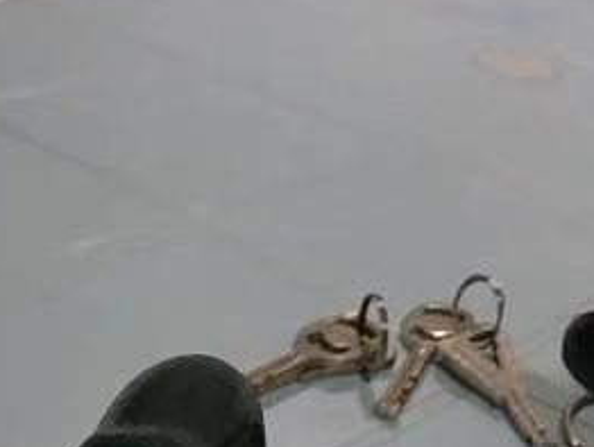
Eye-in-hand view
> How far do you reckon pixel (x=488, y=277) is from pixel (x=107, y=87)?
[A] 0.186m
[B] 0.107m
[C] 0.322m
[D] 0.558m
A
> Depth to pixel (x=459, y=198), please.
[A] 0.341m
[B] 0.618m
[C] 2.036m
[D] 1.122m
A
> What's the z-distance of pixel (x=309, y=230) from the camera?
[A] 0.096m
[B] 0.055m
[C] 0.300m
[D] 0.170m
C
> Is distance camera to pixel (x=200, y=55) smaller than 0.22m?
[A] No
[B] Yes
A
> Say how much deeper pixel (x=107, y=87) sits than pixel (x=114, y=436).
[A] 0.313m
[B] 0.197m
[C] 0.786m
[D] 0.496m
A
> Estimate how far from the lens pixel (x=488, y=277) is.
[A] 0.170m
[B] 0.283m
B
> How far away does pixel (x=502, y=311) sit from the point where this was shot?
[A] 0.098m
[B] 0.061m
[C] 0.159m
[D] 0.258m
D
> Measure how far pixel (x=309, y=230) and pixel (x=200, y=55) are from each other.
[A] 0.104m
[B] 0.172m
B
